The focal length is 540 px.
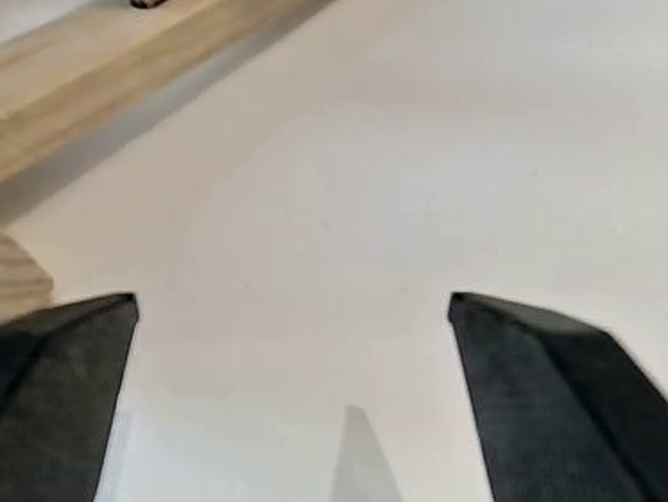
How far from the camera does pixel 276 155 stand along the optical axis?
0.620 feet

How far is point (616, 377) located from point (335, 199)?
0.387 ft

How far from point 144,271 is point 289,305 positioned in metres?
0.05

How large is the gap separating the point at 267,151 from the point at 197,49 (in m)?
0.04

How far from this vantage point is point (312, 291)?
15.4 cm

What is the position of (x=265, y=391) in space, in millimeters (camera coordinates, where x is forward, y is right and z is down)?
(135, -17, 36)

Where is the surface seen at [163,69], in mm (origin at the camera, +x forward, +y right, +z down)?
(187, -59, -62)

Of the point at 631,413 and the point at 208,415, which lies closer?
the point at 631,413

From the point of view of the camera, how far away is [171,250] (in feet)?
0.53

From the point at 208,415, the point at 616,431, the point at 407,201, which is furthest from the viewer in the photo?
the point at 407,201

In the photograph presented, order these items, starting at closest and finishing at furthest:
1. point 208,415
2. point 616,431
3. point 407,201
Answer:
point 616,431 < point 208,415 < point 407,201

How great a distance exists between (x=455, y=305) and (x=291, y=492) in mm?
58

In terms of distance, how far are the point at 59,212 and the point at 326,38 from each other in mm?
128

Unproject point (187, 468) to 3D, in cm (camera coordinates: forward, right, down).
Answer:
(12.2, -3.5, 5.1)

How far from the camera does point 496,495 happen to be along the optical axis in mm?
83

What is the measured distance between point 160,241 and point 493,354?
0.370 feet

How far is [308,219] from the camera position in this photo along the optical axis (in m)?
0.17

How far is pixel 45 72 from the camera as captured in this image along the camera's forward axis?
0.540 feet

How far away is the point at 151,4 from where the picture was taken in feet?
0.62

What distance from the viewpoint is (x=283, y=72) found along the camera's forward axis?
21.7cm

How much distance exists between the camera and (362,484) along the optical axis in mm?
121
